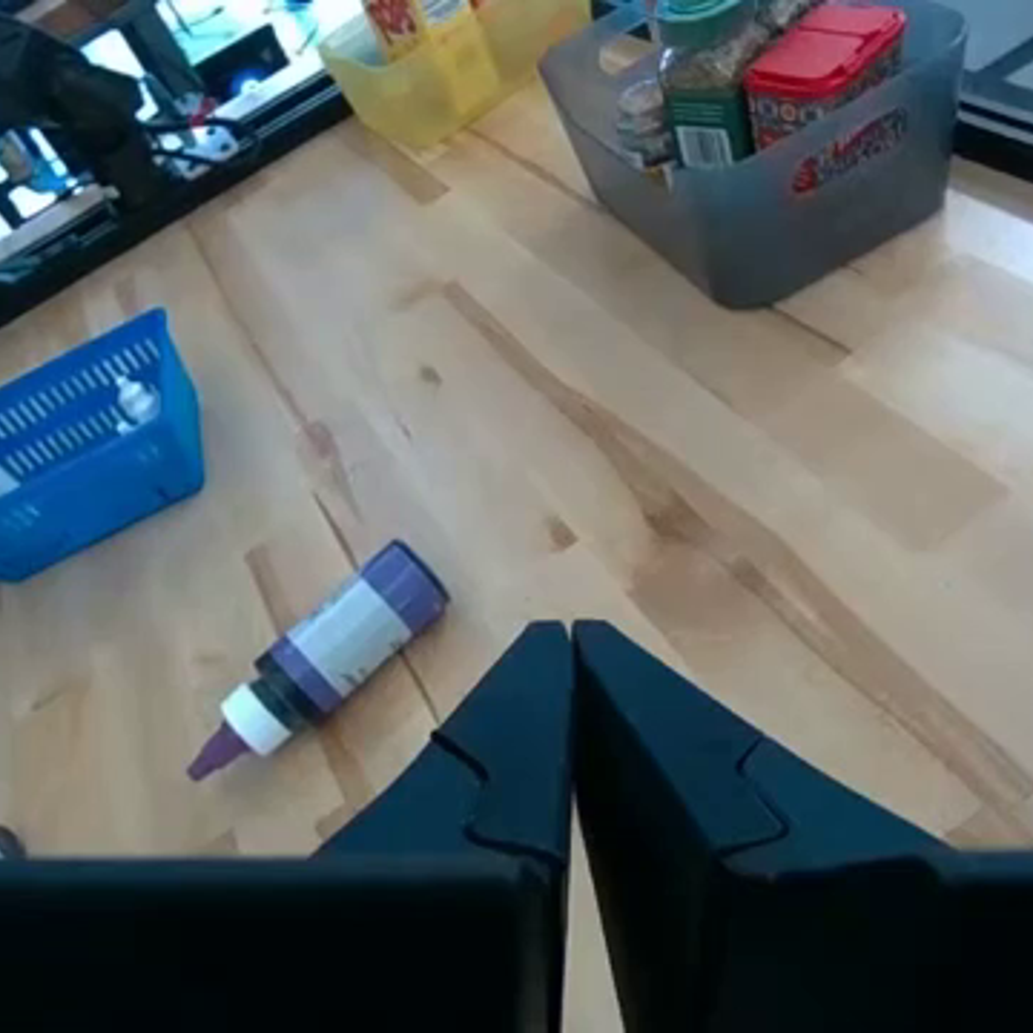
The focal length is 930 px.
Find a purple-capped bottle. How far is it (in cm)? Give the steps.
Position in the image: (383, 606)
Opposite edges: (191, 776), (427, 567)
Apparent size = √((427 − 191)² + (776 − 567)²) = 315 px
Physical size ≈ 12.1 cm
Depth = focal length × physical size ÷ apparent size = 930 × 12.1 ÷ 315 = 35.7 cm
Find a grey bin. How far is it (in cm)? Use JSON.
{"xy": [753, 233], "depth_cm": 40.3}
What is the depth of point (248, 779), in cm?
36.7
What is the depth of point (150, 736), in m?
0.40
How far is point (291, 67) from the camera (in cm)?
83.6
